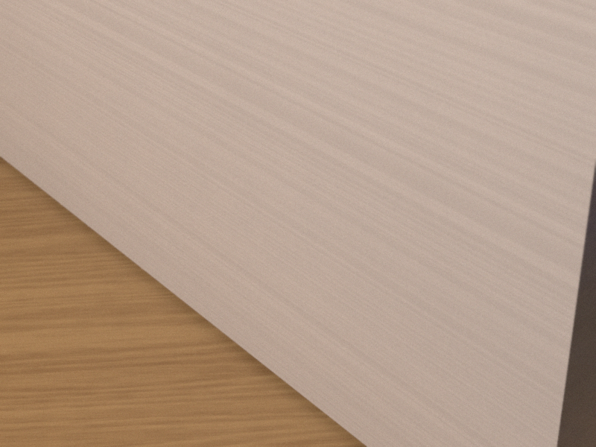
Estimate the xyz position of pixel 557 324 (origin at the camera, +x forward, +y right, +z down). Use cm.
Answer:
(18.2, 4.8, 1.9)

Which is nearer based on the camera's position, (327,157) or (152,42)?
(327,157)

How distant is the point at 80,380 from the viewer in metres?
0.29

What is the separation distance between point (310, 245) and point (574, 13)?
0.344 ft

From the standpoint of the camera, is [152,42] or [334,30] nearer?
[334,30]

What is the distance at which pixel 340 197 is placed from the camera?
21.9 centimetres

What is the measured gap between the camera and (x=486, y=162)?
0.18 metres

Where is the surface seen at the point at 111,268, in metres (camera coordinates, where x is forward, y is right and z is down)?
(0.335, -0.064, 0.016)

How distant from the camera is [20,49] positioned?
12.99 inches

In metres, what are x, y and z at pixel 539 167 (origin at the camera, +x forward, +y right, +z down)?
(0.168, 0.042, -0.010)

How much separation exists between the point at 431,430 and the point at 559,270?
0.07m

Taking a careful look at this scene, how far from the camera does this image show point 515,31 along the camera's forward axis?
15.9 centimetres

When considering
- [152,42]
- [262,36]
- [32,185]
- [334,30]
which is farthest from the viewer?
[32,185]

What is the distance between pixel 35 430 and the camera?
0.905ft

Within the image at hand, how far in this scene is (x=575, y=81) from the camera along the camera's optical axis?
0.505ft

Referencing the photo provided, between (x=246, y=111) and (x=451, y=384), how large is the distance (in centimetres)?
8.0

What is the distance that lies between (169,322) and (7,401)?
0.06 m

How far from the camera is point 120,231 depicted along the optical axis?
1.086 ft

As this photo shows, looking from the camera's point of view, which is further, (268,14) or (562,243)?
(268,14)

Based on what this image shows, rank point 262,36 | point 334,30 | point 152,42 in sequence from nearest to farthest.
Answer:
1. point 334,30
2. point 262,36
3. point 152,42

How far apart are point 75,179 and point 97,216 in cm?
1.5

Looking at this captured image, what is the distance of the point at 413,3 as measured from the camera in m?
0.17

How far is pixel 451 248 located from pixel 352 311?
1.84 inches
